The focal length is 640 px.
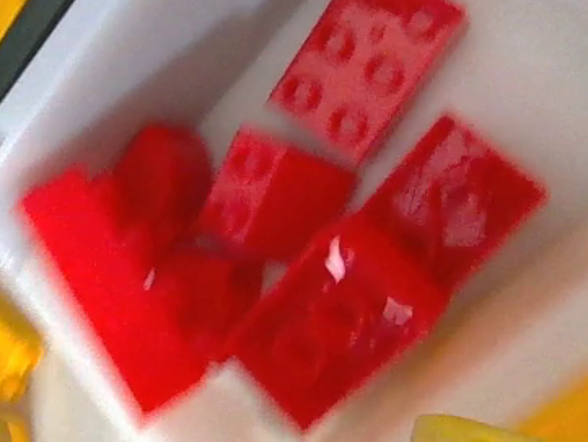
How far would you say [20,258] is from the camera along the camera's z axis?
0.182m

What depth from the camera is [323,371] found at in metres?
0.158

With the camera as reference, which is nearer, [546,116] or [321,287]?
[321,287]

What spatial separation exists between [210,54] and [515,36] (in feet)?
0.270

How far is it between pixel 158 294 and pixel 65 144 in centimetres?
4.5

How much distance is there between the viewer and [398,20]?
0.569 feet

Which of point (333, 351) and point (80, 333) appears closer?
point (333, 351)

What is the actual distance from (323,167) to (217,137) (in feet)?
0.143

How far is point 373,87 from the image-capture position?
6.93 inches

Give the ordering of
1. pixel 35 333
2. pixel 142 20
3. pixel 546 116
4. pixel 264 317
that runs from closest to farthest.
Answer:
pixel 142 20 → pixel 264 317 → pixel 546 116 → pixel 35 333

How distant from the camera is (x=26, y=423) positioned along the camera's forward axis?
0.800 feet

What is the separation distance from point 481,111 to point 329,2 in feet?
0.170

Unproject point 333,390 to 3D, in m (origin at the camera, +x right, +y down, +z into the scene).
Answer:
(0.009, 0.041, 0.158)

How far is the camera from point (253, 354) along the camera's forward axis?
165mm

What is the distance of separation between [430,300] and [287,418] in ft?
0.152

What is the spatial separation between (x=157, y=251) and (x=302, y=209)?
44mm

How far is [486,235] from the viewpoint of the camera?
164 millimetres

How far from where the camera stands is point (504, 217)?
16.3cm

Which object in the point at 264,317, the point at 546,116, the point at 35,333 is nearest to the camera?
the point at 264,317

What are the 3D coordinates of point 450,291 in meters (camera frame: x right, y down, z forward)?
(0.038, 0.017, 0.167)

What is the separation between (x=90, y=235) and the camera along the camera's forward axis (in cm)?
15.1

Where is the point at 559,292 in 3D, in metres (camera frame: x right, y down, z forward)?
(0.048, 0.013, 0.125)

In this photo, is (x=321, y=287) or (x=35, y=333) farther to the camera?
(x=35, y=333)
